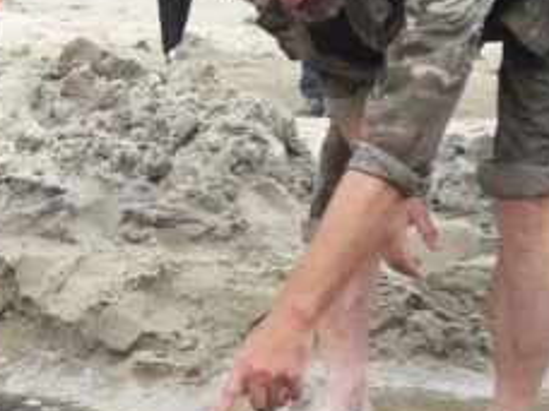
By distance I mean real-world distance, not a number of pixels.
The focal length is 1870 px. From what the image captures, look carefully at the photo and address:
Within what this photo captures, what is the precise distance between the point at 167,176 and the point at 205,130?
239 mm

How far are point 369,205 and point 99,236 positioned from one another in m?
2.40

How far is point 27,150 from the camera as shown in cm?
572

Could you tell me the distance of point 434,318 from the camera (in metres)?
5.12

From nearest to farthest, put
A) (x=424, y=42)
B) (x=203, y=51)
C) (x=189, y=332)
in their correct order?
1. (x=424, y=42)
2. (x=189, y=332)
3. (x=203, y=51)

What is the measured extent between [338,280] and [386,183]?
194mm

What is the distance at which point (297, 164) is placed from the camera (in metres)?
5.95

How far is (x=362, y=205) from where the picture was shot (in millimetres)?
3115

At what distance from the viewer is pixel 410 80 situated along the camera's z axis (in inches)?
126

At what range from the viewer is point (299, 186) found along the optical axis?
19.2 feet

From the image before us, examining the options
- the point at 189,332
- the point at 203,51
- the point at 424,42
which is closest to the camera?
the point at 424,42

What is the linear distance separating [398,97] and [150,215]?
7.63 feet

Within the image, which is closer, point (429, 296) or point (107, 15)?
point (429, 296)

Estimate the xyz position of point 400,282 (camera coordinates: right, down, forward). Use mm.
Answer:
(347, 213, 5187)

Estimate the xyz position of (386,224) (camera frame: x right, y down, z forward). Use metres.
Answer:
(0.19, 0.03, 3.22)

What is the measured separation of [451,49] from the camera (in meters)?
3.19

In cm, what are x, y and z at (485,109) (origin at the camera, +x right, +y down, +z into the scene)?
(93, -43, 843)

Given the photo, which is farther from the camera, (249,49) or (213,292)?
(249,49)

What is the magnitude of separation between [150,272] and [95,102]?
1.04 m

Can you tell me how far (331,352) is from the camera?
4.33 meters

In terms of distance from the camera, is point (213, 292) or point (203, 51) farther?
point (203, 51)

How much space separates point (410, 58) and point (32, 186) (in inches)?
99.4

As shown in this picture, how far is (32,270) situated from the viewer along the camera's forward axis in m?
5.23
